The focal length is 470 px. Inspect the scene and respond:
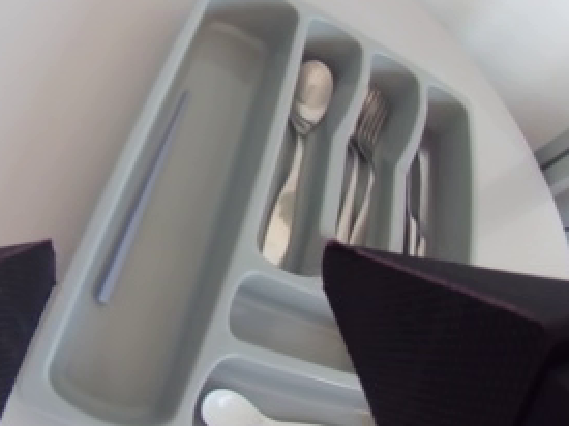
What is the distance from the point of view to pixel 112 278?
27.5cm

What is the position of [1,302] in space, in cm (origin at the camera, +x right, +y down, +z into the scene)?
(-5.3, 2.0, 7.8)

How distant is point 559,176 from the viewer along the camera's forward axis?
58.1 cm

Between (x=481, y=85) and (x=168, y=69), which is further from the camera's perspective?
(x=481, y=85)

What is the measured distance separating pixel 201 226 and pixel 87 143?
98 millimetres

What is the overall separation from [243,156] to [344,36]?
0.491ft

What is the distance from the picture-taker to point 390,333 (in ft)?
0.29

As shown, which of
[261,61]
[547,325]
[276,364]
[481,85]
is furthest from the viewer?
[481,85]

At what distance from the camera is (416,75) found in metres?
0.42

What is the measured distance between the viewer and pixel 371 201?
394 mm

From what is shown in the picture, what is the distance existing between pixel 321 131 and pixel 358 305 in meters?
0.31

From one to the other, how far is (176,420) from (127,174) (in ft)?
0.47

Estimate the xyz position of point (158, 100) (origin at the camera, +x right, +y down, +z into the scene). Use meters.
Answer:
(-0.078, -0.070, 0.280)

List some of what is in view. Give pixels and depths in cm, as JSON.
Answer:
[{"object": "white spoon", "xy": [276, 422], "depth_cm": 28.9}, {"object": "organizer", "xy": [174, 156], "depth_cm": 33.1}]

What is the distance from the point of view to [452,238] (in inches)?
15.46

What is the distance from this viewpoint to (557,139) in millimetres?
592

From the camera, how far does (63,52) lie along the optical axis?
317 mm

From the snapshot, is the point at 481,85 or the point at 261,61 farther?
the point at 481,85
